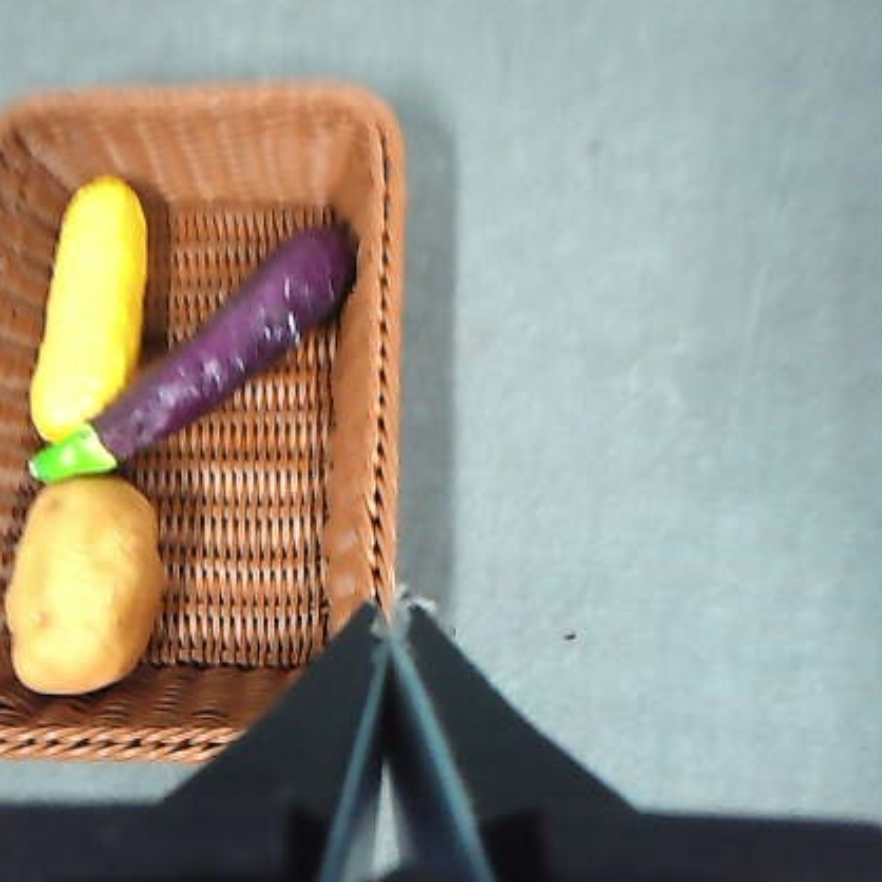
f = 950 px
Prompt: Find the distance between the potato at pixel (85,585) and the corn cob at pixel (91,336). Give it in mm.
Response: 112

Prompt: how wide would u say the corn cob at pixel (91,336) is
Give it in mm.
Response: 43

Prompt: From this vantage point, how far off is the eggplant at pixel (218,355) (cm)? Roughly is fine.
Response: 41

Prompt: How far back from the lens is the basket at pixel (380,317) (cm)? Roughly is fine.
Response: 40

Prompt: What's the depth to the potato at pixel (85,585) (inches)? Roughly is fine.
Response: 15

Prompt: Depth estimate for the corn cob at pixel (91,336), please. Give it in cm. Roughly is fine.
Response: 42

